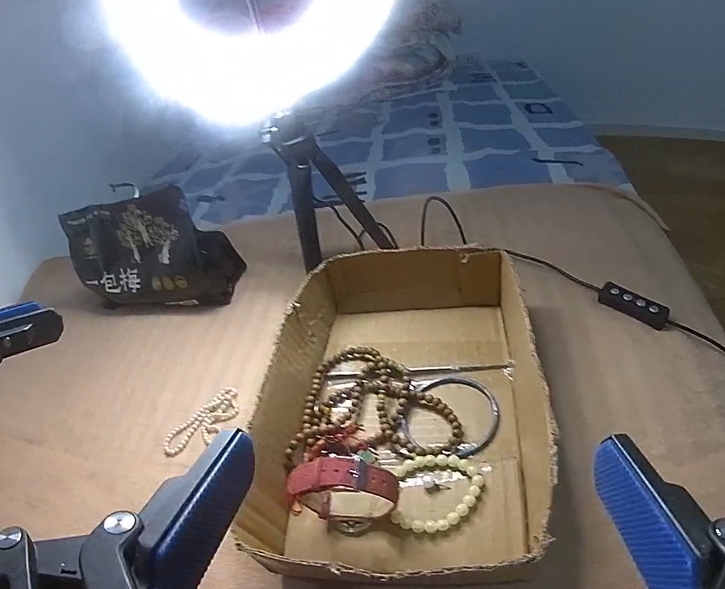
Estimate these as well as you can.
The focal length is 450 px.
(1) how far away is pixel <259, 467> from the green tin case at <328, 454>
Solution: no green tin case in view
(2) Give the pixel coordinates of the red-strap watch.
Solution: <343, 485>
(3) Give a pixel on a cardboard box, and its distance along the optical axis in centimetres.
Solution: <531, 381>, 27.0 centimeters
